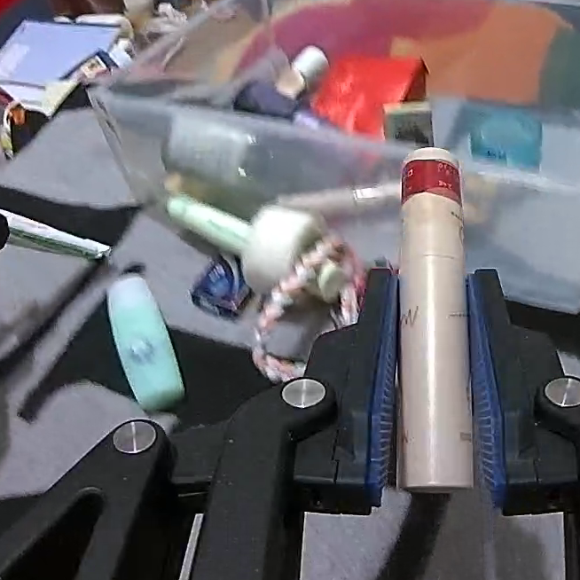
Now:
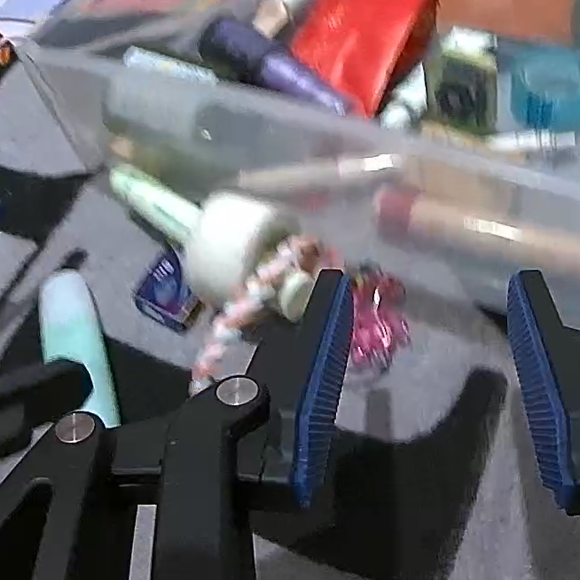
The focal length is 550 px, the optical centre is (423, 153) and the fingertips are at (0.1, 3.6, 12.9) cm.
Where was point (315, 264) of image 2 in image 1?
[343, 259]
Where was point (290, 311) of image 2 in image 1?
[326, 293]
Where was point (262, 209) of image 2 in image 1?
[303, 217]
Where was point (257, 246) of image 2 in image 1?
[300, 244]
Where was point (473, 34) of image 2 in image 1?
[454, 98]
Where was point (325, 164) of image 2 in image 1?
[346, 192]
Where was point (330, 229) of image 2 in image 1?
[351, 237]
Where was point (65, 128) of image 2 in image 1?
[122, 166]
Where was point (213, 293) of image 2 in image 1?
[266, 281]
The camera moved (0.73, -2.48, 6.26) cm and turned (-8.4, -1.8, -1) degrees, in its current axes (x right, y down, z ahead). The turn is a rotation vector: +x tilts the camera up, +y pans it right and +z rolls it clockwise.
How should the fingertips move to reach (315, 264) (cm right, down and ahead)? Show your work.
In image 1: (343, 259)
Lens distortion: small
Without the rotation = (343, 259) rotated by (8.4, 1.8, 1) degrees = (361, 176)
Shift in y = 176 - 264 = -88 px
Pixels from centre = 176 - 153 = 23 px
Depth = (focal length * move down - pixels from centre * move ahead) / shift = (550 * (-2.48) - 23 * 6.26) / (-88) = (-1364 - 143.98) / (-88) = -1507.98 / (-88) = 17.1 cm
Right of the camera = (x - centre x) * depth / focal length = (315 - 423) * 17.1 / 550 = -3.4 cm
Down from the camera = (y - centre y) * depth / focal length = (264 - 153) * 17.1 / 550 = 3.5 cm
From the fingertips = (right, down, depth) - fingertips = (-3.4, 3.5, 17.1) - (0.1, 3.6, 12.9) = (-3.5, -0.1, 4.2) cm
Between the fingers? no
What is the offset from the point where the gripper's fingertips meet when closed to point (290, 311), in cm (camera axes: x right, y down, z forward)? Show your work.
In image 1: (326, 293)
Lens distortion: small
Without the rotation = (326, 293) rotated by (8.4, 1.8, 1) degrees = (344, 208)
Shift in y = 208 - 311 = -103 px
Pixels from centre = 208 - 153 = 55 px
Depth = (focal length * move down - pixels from centre * move ahead) / shift = (550 * (-2.48) - 55 * 6.26) / (-103) = (-1364 - 344.3) / (-103) = -1708.3 / (-103) = 16.6 cm
Right of the camera ~ -4.2 cm
Down from the camera ~ 5.0 cm
From the fingertips = (right, down, depth) - fingertips = (-4.2, 5.0, 16.6) - (0.1, 3.6, 12.9) = (-4.3, 1.4, 3.7) cm
Between the fingers? no
